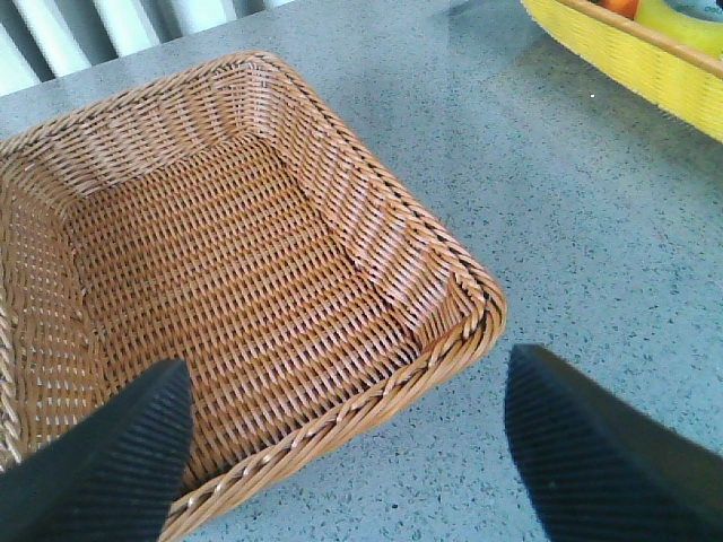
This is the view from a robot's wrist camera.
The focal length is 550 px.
<question>From this vantage point, how far off is pixel (x=444, y=119)?
[A] 153 millimetres
[B] 485 millimetres
[C] 273 millimetres</question>
<answer>[B] 485 millimetres</answer>
<question>Tell me how far into the scene pixel (x=563, y=320) sits, measured from the camera.
[A] 76 millimetres
[B] 160 millimetres
[C] 336 millimetres</question>
<answer>[C] 336 millimetres</answer>
<question>Give the 3D distance separating pixel (x=131, y=331) and pixel (x=662, y=391).
[A] 312 millimetres
[B] 150 millimetres
[C] 651 millimetres
[D] 72 millimetres</question>
<answer>[A] 312 millimetres</answer>
<question>Looking at this photo, what's the depth of pixel (x=662, y=391)?
[A] 300 millimetres
[B] 100 millimetres
[C] 173 millimetres
[D] 521 millimetres</question>
<answer>[A] 300 millimetres</answer>
<question>Find the distance between pixel (x=285, y=232) and the camera.
[A] 236 millimetres
[B] 395 millimetres
[C] 663 millimetres</question>
<answer>[B] 395 millimetres</answer>
<question>Pixel (x=131, y=331) or pixel (x=505, y=108), farther from camera?
[A] pixel (x=505, y=108)
[B] pixel (x=131, y=331)</question>
<answer>[A] pixel (x=505, y=108)</answer>
<question>What's the camera's distance to pixel (x=699, y=420)?
[A] 1324 millimetres
[B] 618 millimetres
[C] 134 millimetres
[D] 288 millimetres</question>
<answer>[D] 288 millimetres</answer>
<question>Using depth, how far is pixel (x=563, y=320) from pixel (x=285, y=232)?
[A] 194 millimetres
[B] 372 millimetres
[C] 101 millimetres
[D] 53 millimetres</question>
<answer>[A] 194 millimetres</answer>
